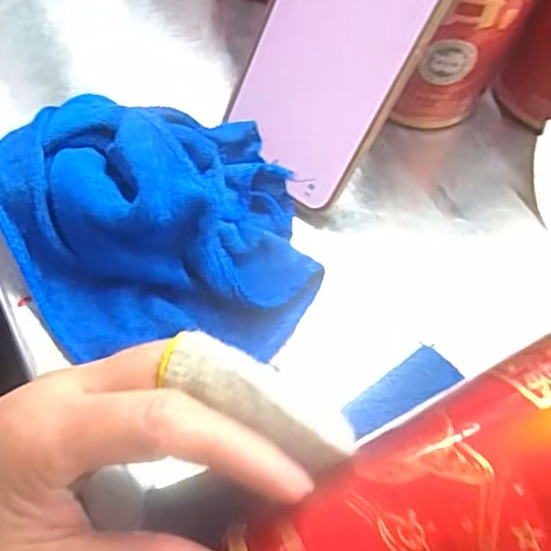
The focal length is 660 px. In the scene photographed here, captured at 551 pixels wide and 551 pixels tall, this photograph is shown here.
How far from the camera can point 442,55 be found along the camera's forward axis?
0.346 m

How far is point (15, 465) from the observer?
7.12 inches

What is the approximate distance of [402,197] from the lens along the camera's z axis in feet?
1.210

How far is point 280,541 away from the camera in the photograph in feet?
0.586

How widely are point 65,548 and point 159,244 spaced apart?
0.148m

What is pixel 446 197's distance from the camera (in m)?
0.369

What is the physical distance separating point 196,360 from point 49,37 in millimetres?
290

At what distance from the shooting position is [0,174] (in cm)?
30.5

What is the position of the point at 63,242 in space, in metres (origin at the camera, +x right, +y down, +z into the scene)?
(-0.099, -0.014, 0.302)

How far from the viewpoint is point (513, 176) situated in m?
0.382

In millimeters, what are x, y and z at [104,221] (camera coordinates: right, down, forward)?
(-76, -23, 289)

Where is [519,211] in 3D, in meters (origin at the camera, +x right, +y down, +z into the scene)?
(0.130, -0.032, 0.367)

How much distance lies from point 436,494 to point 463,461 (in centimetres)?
1.2

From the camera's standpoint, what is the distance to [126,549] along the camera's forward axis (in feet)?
0.626

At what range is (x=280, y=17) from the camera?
32.7cm
